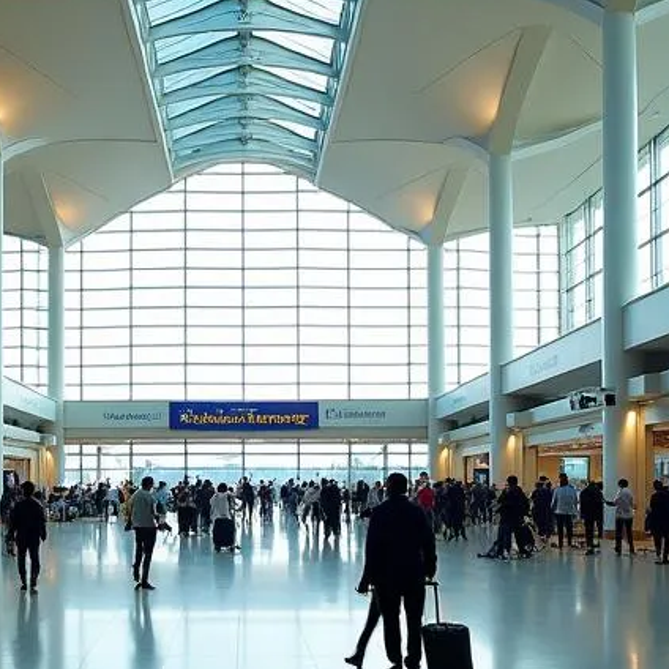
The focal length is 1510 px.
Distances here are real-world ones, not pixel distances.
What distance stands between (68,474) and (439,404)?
58.3 ft

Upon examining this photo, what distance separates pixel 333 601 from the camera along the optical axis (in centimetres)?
1624

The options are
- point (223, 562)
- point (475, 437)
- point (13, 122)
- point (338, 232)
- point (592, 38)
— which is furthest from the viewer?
point (338, 232)

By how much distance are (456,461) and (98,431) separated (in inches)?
514

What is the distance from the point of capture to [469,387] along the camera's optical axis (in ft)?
153

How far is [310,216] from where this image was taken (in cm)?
5704

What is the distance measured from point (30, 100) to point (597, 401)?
1531 centimetres

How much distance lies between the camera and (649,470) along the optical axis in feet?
91.8

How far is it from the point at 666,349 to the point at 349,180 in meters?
22.2

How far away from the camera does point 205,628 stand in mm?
13394

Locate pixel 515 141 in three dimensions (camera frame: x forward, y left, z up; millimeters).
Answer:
(38430, -4580, 4928)

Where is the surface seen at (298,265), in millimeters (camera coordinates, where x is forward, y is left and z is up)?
(57133, 1359, 2619)

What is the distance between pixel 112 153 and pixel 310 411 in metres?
14.6

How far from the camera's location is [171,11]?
118 feet

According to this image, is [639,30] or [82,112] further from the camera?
[82,112]

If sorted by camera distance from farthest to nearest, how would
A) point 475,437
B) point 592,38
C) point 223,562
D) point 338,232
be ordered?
point 338,232 → point 475,437 → point 592,38 → point 223,562

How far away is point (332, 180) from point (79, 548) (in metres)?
23.5

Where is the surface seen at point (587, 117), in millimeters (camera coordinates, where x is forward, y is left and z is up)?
(37469, -6249, 5384)

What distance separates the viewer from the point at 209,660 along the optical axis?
11118 millimetres

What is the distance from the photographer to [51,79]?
111ft

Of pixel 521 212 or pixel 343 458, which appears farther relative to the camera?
pixel 343 458

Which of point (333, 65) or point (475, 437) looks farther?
point (475, 437)

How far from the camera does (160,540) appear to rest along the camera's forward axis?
33.1 metres
